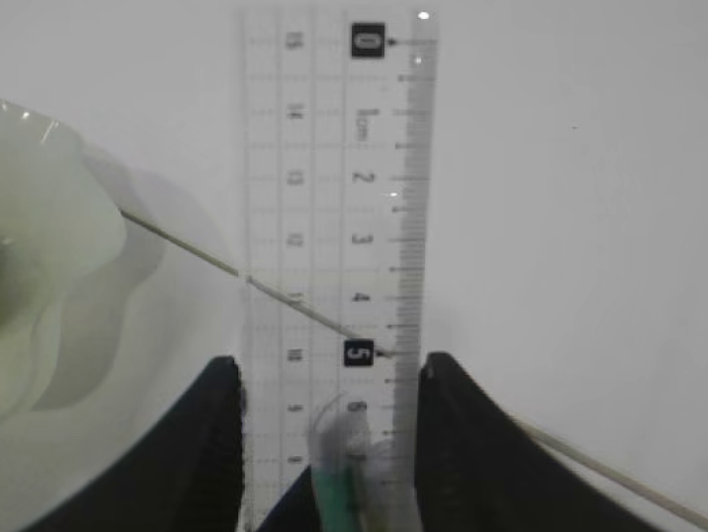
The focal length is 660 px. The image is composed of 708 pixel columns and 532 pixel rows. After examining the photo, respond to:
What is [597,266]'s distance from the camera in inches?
13.06

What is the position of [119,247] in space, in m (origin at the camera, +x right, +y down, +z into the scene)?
(-0.096, -0.008, 0.271)

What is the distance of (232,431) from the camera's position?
0.340 ft

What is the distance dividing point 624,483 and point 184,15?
411mm

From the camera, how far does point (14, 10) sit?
476 mm

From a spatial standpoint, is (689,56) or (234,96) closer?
(234,96)

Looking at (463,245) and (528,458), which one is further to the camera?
(463,245)

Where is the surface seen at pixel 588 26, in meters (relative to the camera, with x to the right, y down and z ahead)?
(0.168, -0.172, 0.477)

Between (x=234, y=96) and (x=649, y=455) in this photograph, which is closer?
(x=649, y=455)

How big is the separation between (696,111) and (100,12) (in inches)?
16.17

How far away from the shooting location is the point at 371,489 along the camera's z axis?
0.147 m

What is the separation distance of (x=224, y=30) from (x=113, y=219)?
23.9 cm

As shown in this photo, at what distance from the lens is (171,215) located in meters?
0.347

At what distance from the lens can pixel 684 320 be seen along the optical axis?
0.311 m

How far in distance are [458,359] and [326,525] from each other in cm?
15.7

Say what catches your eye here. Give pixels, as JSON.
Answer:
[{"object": "clear ruler", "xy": [333, 194]}]

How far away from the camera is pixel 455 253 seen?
33.5 centimetres

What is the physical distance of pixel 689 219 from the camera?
0.353 m
